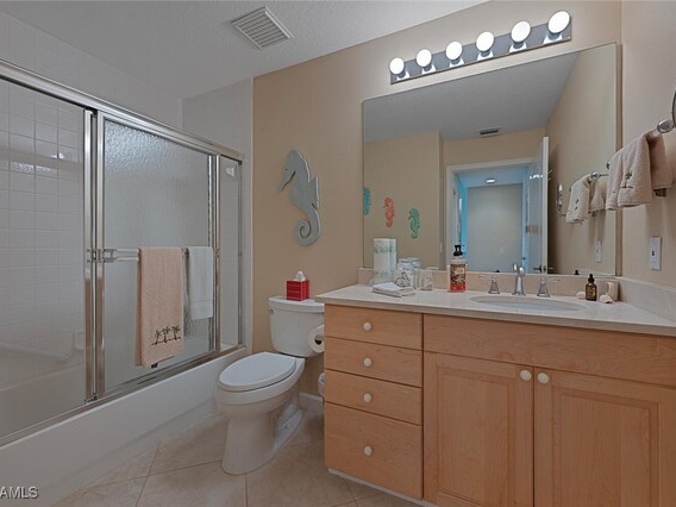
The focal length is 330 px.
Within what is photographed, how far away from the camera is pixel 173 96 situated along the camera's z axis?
105 inches

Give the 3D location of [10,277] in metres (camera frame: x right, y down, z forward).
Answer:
(-1.78, 0.13, 1.78)

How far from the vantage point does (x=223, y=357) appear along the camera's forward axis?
221 centimetres

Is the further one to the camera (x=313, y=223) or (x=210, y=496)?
(x=313, y=223)

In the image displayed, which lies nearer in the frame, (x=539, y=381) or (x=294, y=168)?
(x=539, y=381)

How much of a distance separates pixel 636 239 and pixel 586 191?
29cm

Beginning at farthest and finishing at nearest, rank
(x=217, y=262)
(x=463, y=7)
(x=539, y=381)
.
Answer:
(x=217, y=262) > (x=463, y=7) > (x=539, y=381)

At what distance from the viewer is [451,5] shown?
1.68 m

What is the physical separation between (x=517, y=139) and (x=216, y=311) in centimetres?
202

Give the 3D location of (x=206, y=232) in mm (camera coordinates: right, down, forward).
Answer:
(-872, -138, 2170)

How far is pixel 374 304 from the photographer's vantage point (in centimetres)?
138

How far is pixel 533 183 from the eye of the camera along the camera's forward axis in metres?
1.60

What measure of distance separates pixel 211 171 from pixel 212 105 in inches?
29.6

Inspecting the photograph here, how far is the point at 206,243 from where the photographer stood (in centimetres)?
216

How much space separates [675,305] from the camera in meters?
0.98

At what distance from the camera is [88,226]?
59.3 inches

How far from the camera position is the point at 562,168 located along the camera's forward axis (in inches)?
60.2

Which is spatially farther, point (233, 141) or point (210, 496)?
point (233, 141)

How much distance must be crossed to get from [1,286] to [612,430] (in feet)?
9.06

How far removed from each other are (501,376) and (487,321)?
193 millimetres

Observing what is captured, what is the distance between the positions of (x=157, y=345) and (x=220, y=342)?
0.57m

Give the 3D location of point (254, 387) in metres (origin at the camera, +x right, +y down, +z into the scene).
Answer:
(-0.40, 0.64, 1.56)

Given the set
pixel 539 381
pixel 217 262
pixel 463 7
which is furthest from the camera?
pixel 217 262
